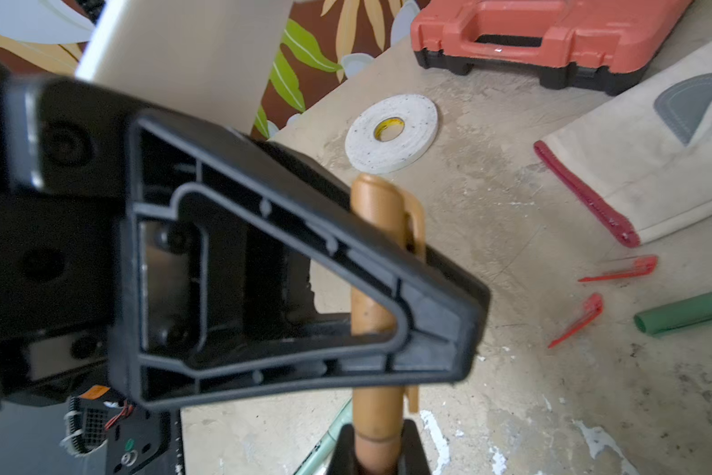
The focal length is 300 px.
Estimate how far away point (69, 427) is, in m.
0.358
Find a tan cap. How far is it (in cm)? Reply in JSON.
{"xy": [376, 205], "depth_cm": 6.3}
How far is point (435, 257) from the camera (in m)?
0.074
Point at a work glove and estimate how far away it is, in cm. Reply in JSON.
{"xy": [709, 155], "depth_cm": 23.1}
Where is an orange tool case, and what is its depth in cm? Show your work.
Pixel: (545, 32)
Edge pixels: (412, 48), (660, 48)
Size in the image = 660 - 412 = 248 px
Physical size ≈ 25.8 cm
Distance from the camera = focal length × physical size / size in the image = 300 × 25.8 / 248 = 31.2 cm
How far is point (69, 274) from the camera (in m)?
0.066
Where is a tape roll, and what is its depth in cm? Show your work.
Pixel: (414, 127)
Edge pixels: (347, 156), (437, 111)
Size in the image = √((437 - 347)² + (156 - 111)²) = 101 px
Physical size ≈ 12.2 cm
Distance from the camera = focal length × physical size / size in the image = 300 × 12.2 / 101 = 36.2 cm
